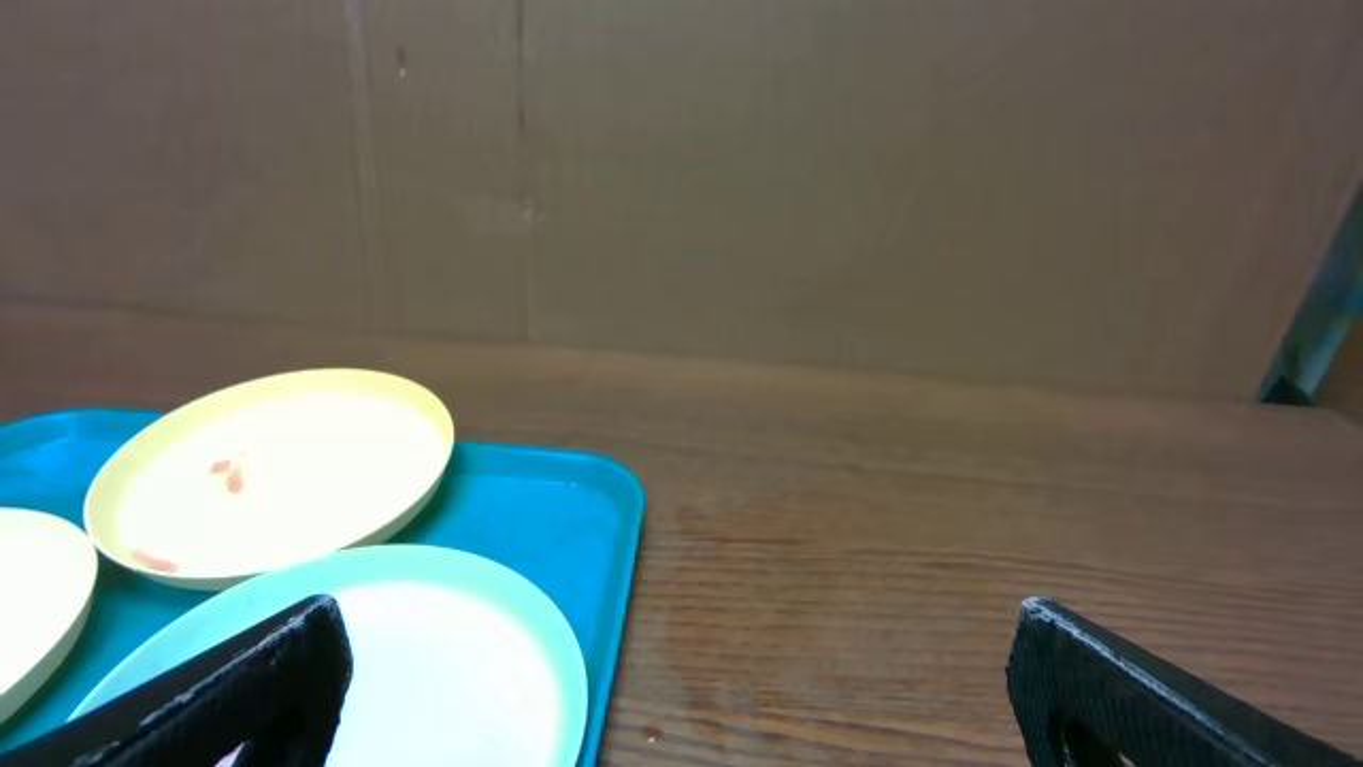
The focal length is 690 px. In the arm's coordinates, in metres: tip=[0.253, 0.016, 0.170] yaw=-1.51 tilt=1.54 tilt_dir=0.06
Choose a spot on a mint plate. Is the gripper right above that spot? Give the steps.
Mint plate: at (427, 653)
Where the gripper would land: below the image
Error right in the image ≈ -0.102 m
Error up in the image ≈ 0.150 m
Image right, in the arm's axes = (cos(yaw), sin(yaw)) = (cos(-1.51), sin(-1.51)) = (0.061, -0.998)
Image up, in the arm's axes = (-sin(yaw), cos(yaw)) = (0.998, 0.061)
Move = error right × image right + error up × image up = -0.102 × (0.061, -0.998) + 0.150 × (0.998, 0.061) = (0.143, 0.111) m
Target = tip + move = (0.253, 0.016) + (0.143, 0.111) = (0.396, 0.127) m
Length of the move = √(0.143² + 0.111²) = 0.181 m
Lined up (within 0.02 m)? 0.181 ≥ 0.02, so no
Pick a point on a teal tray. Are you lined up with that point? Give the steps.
Teal tray: at (576, 512)
Where the gripper would land: below the image
Error right in the image ≈ -0.050 m
Error up in the image ≈ 0.263 m
Image right, in the arm's axes = (cos(yaw), sin(yaw)) = (cos(-1.51), sin(-1.51)) = (0.061, -0.998)
Image up, in the arm's axes = (-sin(yaw), cos(yaw)) = (0.998, 0.061)
Move = error right × image right + error up × image up = -0.050 × (0.061, -0.998) + 0.263 × (0.998, 0.061) = (0.259, 0.066) m
Target = tip + move = (0.253, 0.016) + (0.259, 0.066) = (0.512, 0.082) m
Length of the move = √(0.259² + 0.066²) = 0.267 m
Lined up (within 0.02 m)? 0.267 ≥ 0.02, so no
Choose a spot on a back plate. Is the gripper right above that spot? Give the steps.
Back plate: at (280, 469)
Where the gripper would land: below the image
Error right in the image ≈ -0.232 m
Error up in the image ≈ 0.277 m
Image right, in the arm's axes = (cos(yaw), sin(yaw)) = (cos(-1.51), sin(-1.51)) = (0.061, -0.998)
Image up, in the arm's axes = (-sin(yaw), cos(yaw)) = (0.998, 0.061)
Move = error right × image right + error up × image up = -0.232 × (0.061, -0.998) + 0.277 × (0.998, 0.061) = (0.262, 0.248) m
Target = tip + move = (0.253, 0.016) + (0.262, 0.248) = (0.515, 0.264) m
Length of the move = √(0.262² + 0.248²) = 0.361 m
Lined up (within 0.02 m)? 0.361 ≥ 0.02, so no
